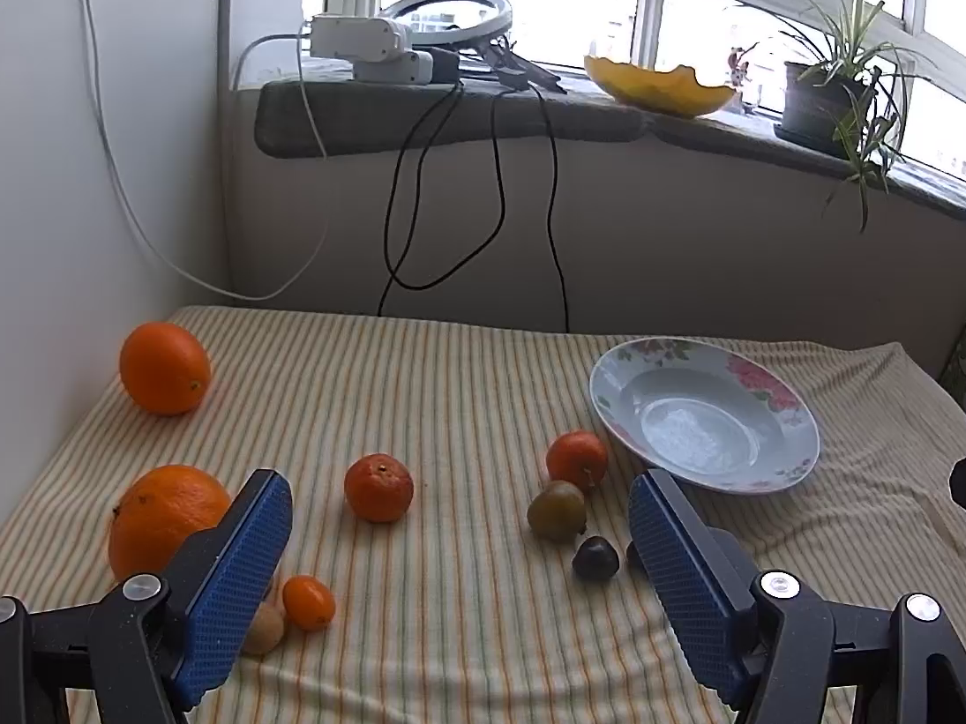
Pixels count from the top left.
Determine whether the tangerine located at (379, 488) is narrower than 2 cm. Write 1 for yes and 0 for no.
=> 0
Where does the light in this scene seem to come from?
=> The bright windows at the back
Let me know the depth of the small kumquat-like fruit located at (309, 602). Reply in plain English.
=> The camera is separated from the small kumquat-like fruit located at (309, 602) by 22.0 cm.
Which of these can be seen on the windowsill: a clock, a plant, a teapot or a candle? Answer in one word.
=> Plant
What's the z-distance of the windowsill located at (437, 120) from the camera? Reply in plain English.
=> The camera sees the windowsill located at (437, 120) at a depth of 53.3 cm.
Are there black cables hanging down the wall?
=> Yes, black cables hang down the wall below the windowsill.
